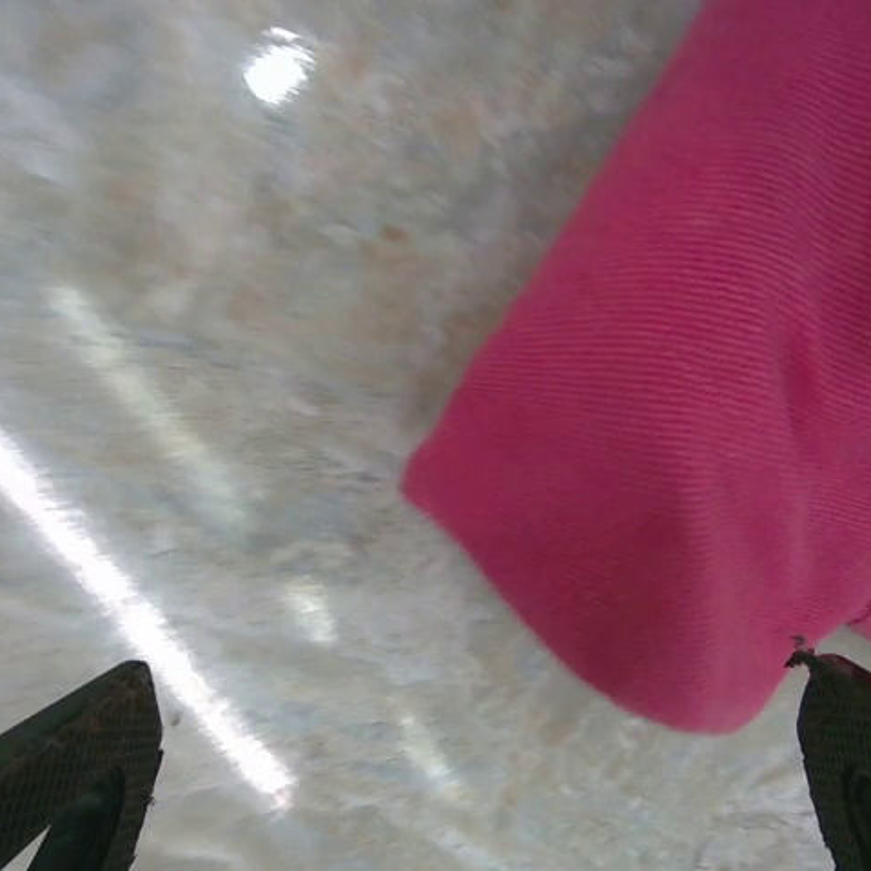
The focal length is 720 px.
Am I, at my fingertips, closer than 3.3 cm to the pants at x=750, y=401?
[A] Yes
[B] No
[B]
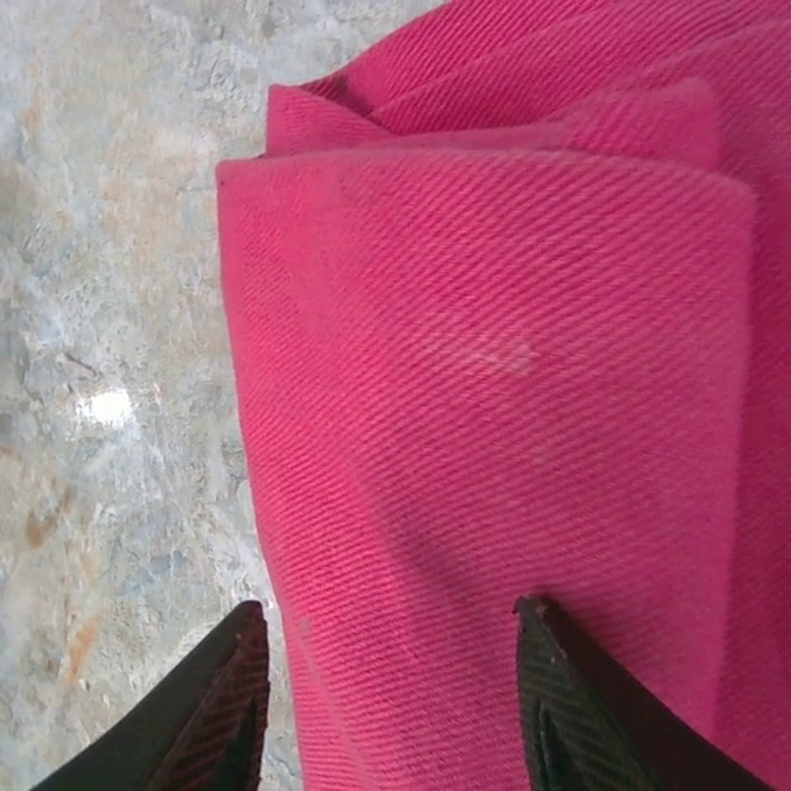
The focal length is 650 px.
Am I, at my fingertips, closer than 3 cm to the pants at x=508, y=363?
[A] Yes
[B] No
[B]
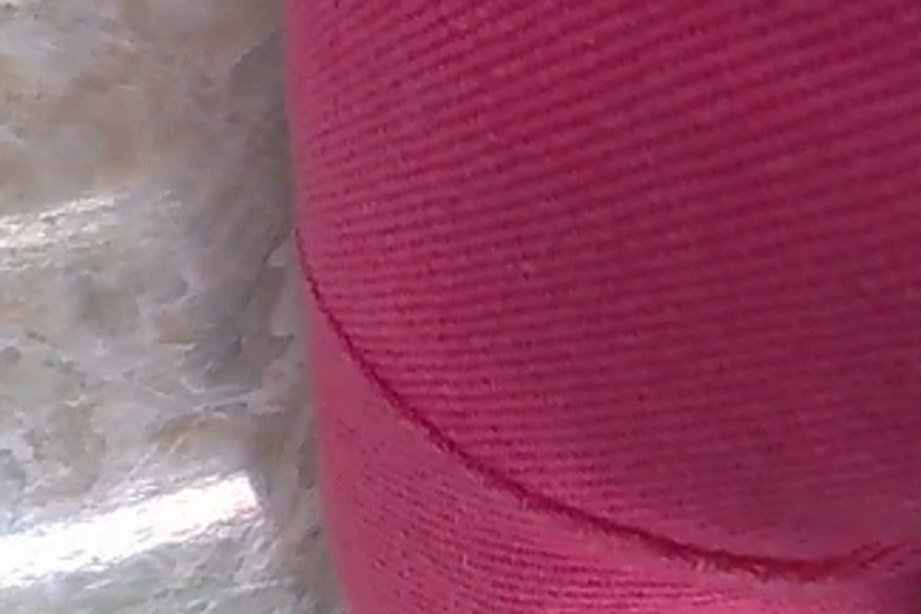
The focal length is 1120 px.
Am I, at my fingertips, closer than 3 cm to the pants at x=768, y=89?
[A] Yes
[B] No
[B]
